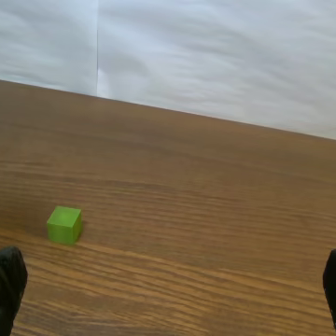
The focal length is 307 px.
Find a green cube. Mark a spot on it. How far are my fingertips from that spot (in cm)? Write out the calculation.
Where the fingertips would meet: at (174, 265), depth ≈ 9.9 cm
Green cube: at (63, 225), depth ≈ 30.3 cm
Forward = object depth - fingertip depth = 30.3 - 9.9 = 20.4 cm
Right of the fingertips ≈ -10.9 cm
Down from the fingertips ≈ 2.3 cm
Total distance = √(forward² + right² + down²) = √(20.4² + (-10.9)² + 2.3²) = 23.2 cm
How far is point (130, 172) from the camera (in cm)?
43.6
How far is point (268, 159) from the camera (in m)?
0.521
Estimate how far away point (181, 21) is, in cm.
54.7
